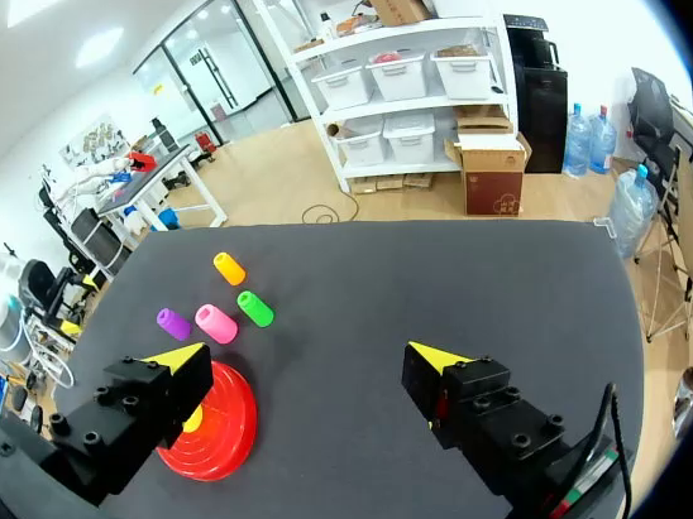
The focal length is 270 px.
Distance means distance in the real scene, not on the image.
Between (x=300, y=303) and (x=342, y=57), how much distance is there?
181.9 centimetres

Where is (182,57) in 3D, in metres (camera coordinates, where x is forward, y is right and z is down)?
(2.918, -2.666, -3.490)

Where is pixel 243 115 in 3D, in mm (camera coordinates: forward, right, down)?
(3814, -1687, -2458)

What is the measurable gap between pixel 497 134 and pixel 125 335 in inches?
66.31

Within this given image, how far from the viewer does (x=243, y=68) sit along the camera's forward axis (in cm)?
337.9

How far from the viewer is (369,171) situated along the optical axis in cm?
171.4

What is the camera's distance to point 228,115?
3851mm

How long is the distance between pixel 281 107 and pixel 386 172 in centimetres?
304.9

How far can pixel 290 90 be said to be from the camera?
339.3 cm

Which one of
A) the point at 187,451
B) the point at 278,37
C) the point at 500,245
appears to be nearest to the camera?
the point at 187,451

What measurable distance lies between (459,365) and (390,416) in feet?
0.637

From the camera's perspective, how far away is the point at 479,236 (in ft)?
1.107

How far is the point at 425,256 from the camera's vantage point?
345 mm

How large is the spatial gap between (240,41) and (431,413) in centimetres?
496.9

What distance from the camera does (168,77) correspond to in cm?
311.8

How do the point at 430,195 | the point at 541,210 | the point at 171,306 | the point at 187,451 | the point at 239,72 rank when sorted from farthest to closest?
the point at 239,72 > the point at 430,195 > the point at 541,210 > the point at 171,306 > the point at 187,451

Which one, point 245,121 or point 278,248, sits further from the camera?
point 245,121

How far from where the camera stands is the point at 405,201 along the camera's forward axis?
166.1cm

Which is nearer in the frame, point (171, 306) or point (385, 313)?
point (385, 313)

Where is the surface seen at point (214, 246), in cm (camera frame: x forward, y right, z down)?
(52.0, -28.0, -2.7)

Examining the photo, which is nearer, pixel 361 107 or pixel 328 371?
pixel 328 371

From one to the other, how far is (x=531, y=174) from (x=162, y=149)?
15.282ft

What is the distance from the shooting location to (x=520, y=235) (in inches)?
12.42
